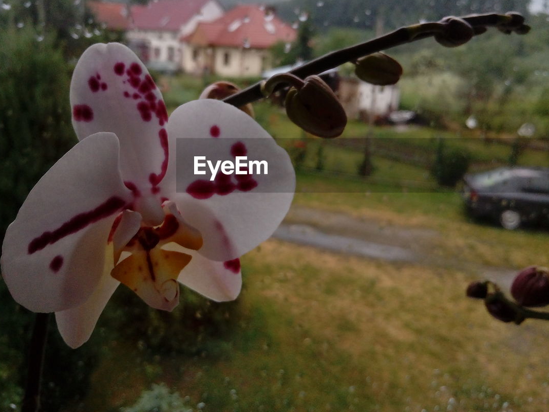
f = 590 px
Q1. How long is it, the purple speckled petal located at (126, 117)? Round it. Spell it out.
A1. Two inches

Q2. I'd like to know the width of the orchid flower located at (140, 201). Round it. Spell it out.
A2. Four inches

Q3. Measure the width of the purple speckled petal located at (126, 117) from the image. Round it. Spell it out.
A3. One inch

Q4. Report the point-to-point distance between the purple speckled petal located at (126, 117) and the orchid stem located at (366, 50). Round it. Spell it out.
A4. Three inches

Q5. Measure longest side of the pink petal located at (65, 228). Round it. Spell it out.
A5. Two inches

